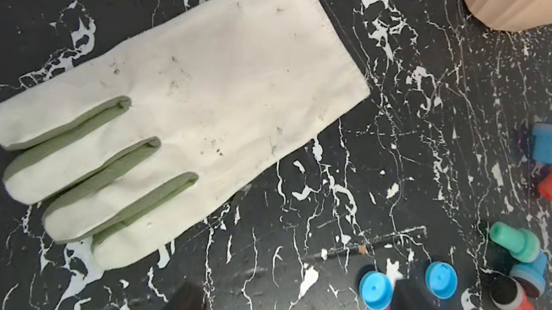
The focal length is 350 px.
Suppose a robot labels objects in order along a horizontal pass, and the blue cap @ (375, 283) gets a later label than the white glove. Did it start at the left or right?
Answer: left
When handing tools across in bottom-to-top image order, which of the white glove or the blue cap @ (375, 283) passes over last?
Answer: the white glove
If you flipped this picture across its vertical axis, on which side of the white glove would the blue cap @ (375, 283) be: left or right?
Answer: left
